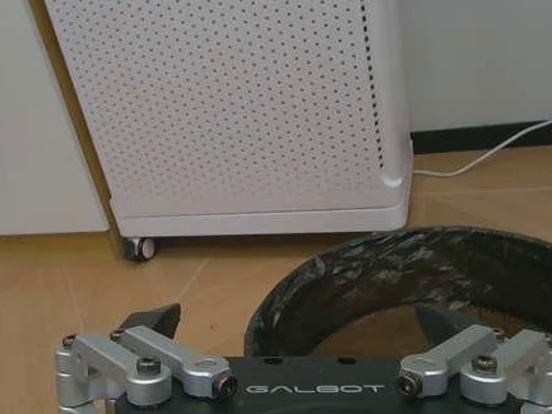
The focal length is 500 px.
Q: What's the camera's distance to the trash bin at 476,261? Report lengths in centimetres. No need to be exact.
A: 39 centimetres
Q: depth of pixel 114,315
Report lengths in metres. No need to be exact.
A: 0.85 metres
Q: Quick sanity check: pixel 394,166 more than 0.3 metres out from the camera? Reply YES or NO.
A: YES
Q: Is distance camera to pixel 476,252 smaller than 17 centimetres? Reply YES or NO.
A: NO
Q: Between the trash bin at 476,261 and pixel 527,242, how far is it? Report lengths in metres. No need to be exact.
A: 0.04 metres
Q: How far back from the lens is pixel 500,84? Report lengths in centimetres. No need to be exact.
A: 113 centimetres
